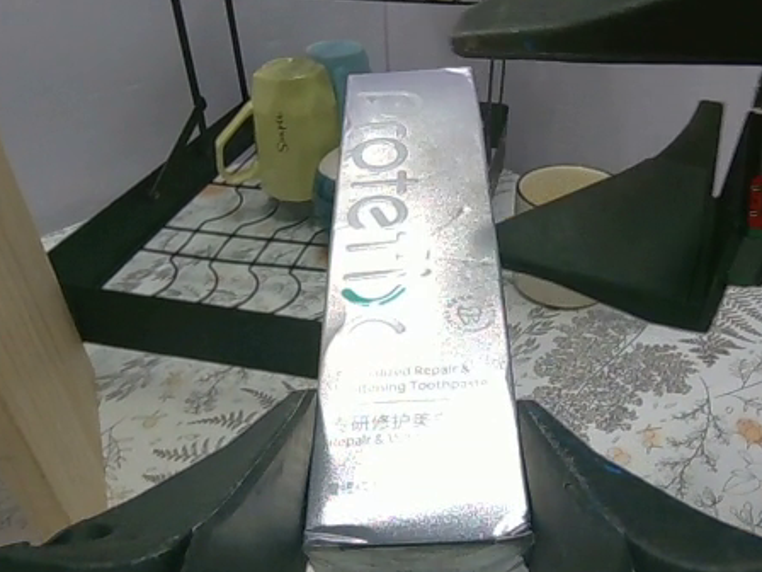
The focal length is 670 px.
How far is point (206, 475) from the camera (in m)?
0.097
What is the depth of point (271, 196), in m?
0.640
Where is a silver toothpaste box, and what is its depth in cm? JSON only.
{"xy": [415, 521], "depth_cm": 12.2}
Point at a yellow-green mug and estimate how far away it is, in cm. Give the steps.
Position in the image: (291, 111)
Endpoints: (259, 179), (316, 63)
Size in the image = sqrt((316 - 259)^2 + (179 - 63)^2) = 129 px
Physical size ≈ 11.7 cm
Depth = focal length * physical size / size in the image = 670 * 11.7 / 129 = 60.8 cm
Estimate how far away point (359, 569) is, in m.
0.126
